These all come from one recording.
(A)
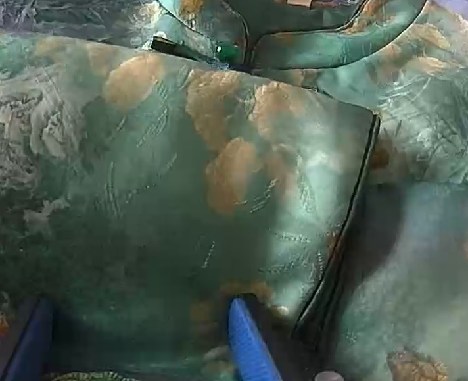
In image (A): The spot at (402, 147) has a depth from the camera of 14 cm.
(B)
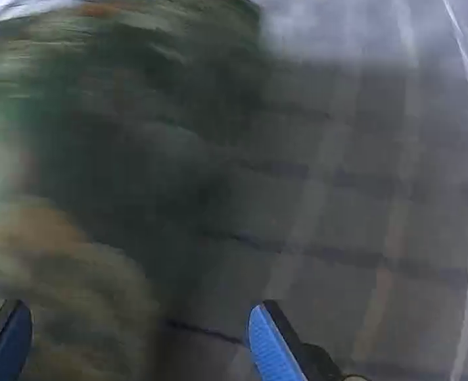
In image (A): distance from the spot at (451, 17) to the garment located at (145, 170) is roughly 20 cm
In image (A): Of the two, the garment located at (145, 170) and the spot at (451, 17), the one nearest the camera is the garment located at (145, 170).
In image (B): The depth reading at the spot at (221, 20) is 25 cm.
